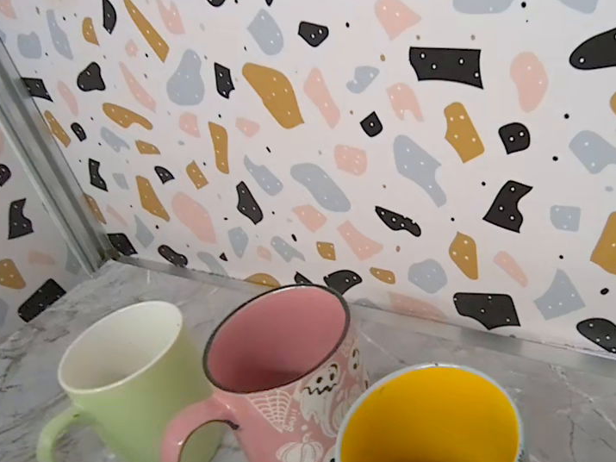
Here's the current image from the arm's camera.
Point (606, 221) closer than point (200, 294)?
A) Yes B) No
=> A
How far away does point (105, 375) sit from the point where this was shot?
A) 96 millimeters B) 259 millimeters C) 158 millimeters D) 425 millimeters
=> D
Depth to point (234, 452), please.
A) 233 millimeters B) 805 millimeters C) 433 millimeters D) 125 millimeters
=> C
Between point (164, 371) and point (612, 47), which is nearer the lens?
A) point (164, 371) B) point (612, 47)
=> B
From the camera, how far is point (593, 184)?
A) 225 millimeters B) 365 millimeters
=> B
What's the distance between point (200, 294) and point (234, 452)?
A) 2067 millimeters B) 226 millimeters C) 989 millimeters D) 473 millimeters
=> B
